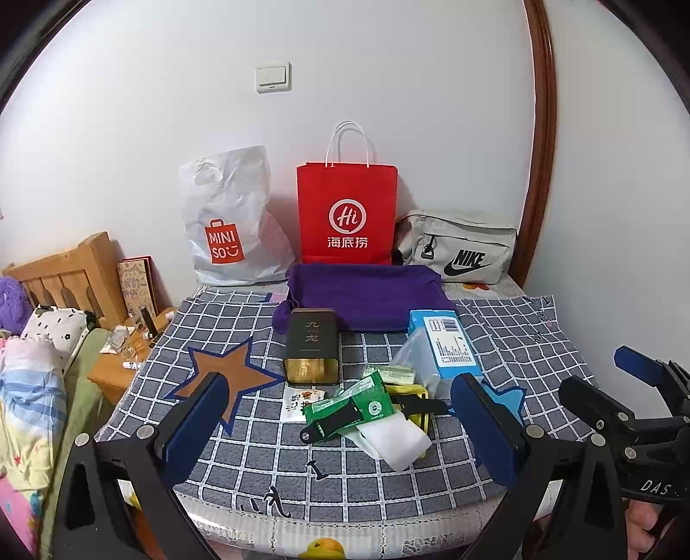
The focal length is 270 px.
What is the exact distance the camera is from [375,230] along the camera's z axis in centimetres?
61.0

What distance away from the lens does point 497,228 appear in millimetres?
608

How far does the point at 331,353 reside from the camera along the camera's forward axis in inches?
14.45

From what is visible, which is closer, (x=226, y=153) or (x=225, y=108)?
(x=226, y=153)

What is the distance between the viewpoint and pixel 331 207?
1.904 ft

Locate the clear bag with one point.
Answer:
(408,353)

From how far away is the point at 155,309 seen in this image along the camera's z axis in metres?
0.78

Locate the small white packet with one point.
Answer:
(297,400)

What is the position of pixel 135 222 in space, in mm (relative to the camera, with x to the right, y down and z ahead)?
(-683, -258, 659)

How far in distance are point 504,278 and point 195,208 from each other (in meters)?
0.87

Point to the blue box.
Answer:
(446, 344)

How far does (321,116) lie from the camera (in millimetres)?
555

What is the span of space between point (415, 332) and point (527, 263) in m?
0.65

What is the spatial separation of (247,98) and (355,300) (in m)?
0.59

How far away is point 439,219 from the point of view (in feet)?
1.99

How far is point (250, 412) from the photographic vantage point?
1.117 feet

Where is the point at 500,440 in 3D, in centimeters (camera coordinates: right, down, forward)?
(5.1, 4.5, 6.4)

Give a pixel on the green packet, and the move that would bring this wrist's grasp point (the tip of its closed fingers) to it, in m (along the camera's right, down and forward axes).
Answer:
(349, 400), offset (0.011, 0.084, 0.166)

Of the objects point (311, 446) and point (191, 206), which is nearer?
point (311, 446)

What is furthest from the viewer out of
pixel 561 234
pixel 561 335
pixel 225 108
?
pixel 561 234

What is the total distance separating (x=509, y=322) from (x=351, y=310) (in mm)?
373
